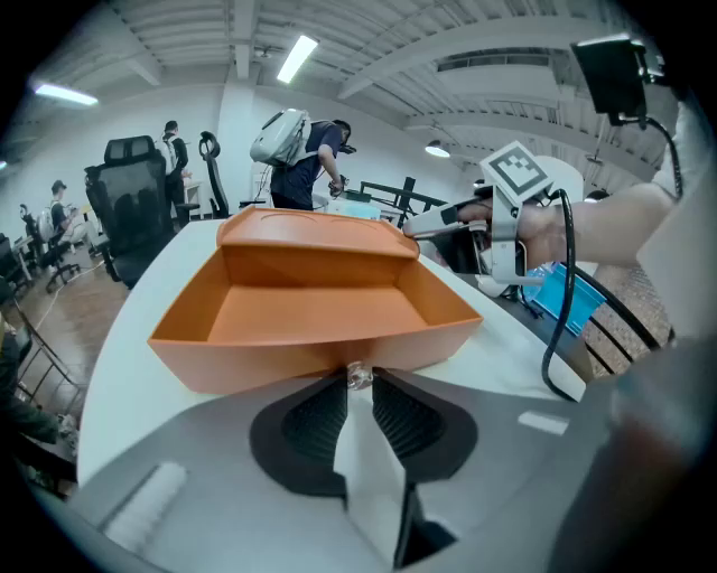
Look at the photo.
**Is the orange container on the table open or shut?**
It is open, with its lid tilted back.

**What's the distance from my viewpoint to the spot at pixel (278, 304), in centimetres?**
20.0 cm

**For this image, determine the depth of the spot at pixel (288, 282). I need it in centimetres.**
22.7 cm

**In this picture, how far from the camera is the point at (314, 309), in centimetres?**
20.8 cm

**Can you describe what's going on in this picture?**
A gripper is reaching toward an orange container on a white table, and a person's arm with a second device is near its right side. Behind the table is a bright, office-like room with black chairs and several people, some wearing backpacks. The view is rounded and dark at the corners, like a fisheye lens.

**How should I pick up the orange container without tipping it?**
Hold both short ends and keep it level.

